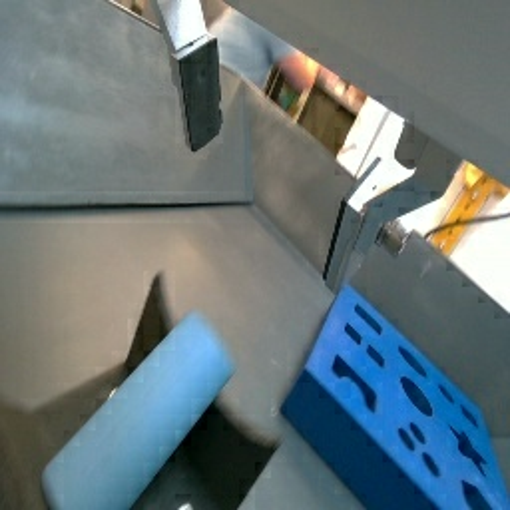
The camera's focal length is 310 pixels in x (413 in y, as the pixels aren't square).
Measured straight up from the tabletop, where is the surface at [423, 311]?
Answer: Roughly 72 millimeters
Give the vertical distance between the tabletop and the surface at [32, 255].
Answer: Roughly 0 millimeters
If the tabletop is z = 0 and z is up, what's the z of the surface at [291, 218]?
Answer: Roughly 33 millimeters
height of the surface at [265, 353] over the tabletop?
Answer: Roughly 0 millimeters
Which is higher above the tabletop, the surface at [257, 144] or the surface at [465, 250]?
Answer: The surface at [465, 250]
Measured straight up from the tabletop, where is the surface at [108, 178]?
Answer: Roughly 23 millimeters
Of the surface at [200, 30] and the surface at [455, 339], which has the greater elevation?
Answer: The surface at [200, 30]
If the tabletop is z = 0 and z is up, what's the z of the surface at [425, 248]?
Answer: Roughly 136 millimeters
